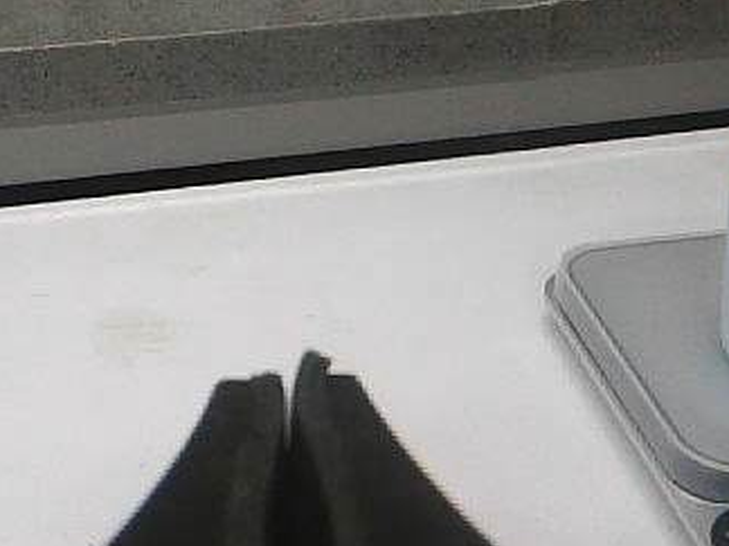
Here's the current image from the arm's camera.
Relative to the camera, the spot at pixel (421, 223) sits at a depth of 60.2 centimetres.
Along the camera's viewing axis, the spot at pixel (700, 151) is 67.8 centimetres out.
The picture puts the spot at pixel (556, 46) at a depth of 62.9 centimetres.
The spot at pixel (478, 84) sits 64.4 centimetres from the camera.
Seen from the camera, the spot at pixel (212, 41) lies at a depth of 57.7 centimetres.
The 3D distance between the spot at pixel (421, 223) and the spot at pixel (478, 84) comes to 9.9 centimetres.
